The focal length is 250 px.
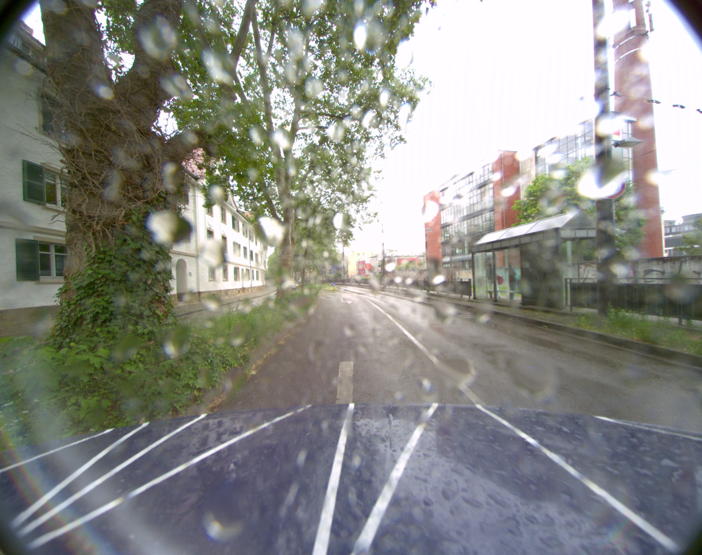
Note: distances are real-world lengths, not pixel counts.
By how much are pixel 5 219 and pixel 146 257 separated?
10894 mm

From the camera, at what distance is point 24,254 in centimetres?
899

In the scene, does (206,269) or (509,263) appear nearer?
(509,263)

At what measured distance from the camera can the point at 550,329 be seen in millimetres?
6642

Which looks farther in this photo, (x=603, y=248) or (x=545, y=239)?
(x=603, y=248)

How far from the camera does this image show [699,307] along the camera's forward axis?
4.97 meters

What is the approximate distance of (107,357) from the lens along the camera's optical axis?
2677 millimetres

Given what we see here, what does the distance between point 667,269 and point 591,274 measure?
3325mm

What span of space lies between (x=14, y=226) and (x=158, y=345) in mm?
11374

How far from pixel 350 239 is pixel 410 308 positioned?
9.31 metres

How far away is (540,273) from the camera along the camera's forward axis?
27.1ft

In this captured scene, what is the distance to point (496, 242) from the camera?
1056 cm

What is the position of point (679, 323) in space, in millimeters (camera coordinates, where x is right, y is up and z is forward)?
(6919, -918, 5211)

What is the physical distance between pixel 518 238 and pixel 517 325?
11.8ft

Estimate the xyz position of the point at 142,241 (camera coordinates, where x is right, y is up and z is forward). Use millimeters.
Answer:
(-2718, 495, 3193)

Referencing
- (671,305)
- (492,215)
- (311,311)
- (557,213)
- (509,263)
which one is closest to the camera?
(671,305)

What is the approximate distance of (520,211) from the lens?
110 ft

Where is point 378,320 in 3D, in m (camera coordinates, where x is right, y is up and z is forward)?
(0.98, -1.53, 9.40)

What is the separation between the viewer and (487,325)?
25.5ft

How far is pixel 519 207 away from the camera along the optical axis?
1083 inches

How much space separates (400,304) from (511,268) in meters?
5.69

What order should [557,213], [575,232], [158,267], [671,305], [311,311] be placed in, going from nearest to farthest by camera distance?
[158,267] < [671,305] < [575,232] < [311,311] < [557,213]

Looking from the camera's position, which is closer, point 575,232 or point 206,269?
point 575,232
